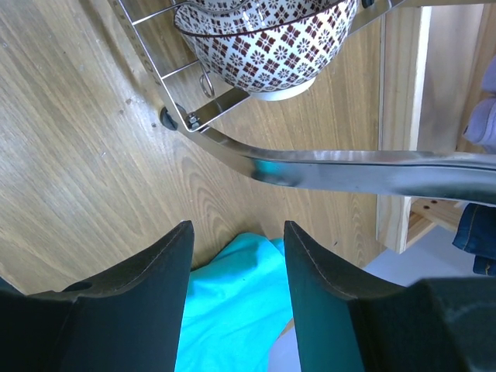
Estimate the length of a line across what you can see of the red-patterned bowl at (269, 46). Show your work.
True size ≈ 8.5 cm
Opposite edges: (192, 49), (339, 49)
Size in pixels = 339 - 192 = 147 px
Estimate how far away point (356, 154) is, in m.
0.138
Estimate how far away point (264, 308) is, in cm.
43.9
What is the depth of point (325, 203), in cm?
45.3
